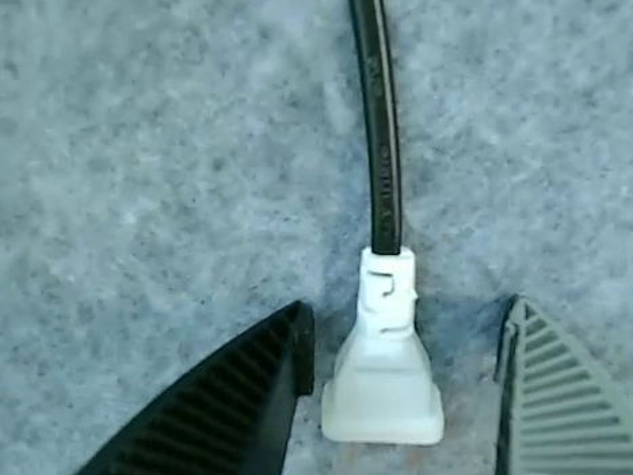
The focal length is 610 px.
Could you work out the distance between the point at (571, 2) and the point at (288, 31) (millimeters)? 45 mm
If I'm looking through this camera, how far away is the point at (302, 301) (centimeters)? I'd estimate 12.1 cm.
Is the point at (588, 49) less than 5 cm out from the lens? No.
